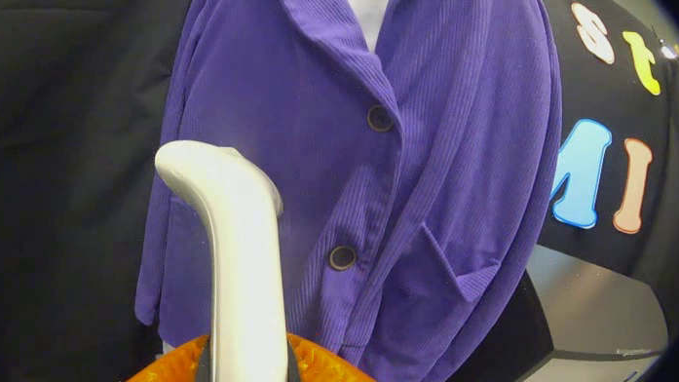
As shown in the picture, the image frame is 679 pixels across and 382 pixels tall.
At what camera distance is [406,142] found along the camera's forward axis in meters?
0.23

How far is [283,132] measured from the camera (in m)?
0.26

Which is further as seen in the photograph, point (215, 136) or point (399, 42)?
point (215, 136)

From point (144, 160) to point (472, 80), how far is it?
2.707 feet

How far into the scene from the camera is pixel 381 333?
0.27 meters

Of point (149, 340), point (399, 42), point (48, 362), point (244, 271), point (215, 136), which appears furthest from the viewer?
point (149, 340)

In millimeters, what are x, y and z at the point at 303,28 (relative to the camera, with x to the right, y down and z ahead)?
(-19, -142, 215)

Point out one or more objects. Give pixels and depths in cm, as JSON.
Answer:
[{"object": "button", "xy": [342, 256], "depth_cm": 24.6}]

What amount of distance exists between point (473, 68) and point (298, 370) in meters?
0.25

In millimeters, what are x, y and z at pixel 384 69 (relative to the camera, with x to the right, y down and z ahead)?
(41, -108, 235)

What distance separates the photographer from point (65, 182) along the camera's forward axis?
0.57 m

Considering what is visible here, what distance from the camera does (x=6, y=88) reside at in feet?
1.20

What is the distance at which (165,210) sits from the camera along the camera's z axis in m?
0.29

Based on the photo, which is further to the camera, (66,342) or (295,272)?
(66,342)

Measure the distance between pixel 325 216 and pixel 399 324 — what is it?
0.13 meters

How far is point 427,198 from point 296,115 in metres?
0.13

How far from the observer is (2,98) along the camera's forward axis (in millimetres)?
364

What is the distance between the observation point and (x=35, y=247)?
0.52m
